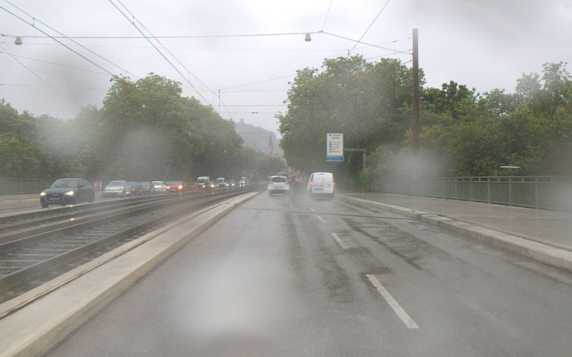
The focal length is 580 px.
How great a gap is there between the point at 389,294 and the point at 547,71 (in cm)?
5244

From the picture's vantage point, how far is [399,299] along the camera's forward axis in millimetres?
6874

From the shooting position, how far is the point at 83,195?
30366mm

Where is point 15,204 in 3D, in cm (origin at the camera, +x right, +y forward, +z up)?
(-1613, 3519, -149)

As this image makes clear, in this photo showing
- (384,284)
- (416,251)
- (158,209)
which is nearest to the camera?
(384,284)

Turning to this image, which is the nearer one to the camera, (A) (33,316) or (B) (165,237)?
(A) (33,316)

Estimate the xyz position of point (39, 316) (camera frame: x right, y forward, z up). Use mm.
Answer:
(-2229, 5356, -1188)

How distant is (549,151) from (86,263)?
46.9 metres

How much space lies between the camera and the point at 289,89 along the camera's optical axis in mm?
71842

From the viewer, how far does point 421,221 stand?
18.1 m

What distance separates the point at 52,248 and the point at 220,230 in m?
4.14

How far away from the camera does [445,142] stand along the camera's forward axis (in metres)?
55.4

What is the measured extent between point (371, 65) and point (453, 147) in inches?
984

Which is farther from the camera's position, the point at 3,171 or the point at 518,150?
the point at 3,171

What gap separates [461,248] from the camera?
11623 millimetres

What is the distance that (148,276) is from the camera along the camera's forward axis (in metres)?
8.15

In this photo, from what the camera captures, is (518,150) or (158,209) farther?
(518,150)

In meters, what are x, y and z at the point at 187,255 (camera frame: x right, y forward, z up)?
(-1.69, 10.12, -1.27)

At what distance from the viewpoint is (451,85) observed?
66182mm

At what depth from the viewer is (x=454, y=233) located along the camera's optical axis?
1481cm

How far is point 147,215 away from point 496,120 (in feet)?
151

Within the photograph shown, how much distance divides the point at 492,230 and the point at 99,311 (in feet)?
32.3

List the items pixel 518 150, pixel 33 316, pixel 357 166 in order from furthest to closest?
1. pixel 357 166
2. pixel 518 150
3. pixel 33 316
